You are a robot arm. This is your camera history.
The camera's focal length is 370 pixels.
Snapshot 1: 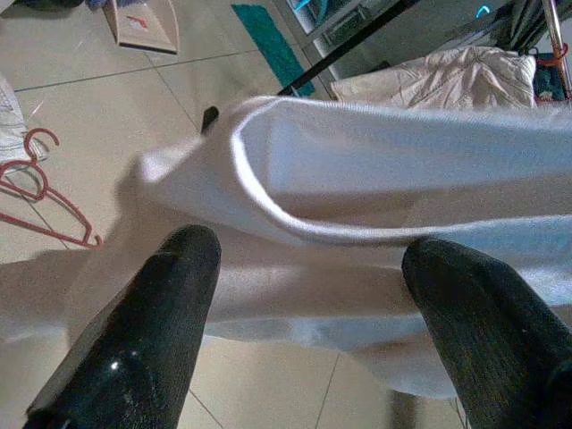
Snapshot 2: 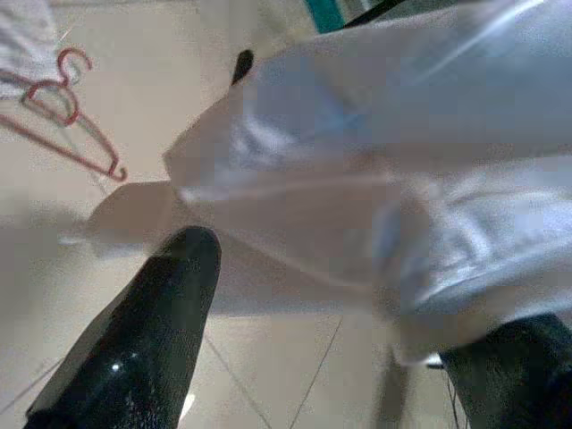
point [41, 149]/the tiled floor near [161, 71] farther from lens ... The tiled floor near [161, 71].
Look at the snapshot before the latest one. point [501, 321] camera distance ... 6.5 cm.
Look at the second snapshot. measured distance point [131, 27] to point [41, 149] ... 38.3 cm.
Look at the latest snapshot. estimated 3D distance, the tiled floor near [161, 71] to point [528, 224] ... 94.5 cm.
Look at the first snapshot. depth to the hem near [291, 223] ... 9.6 cm.
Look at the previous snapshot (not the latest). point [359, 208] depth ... 10.8 cm.
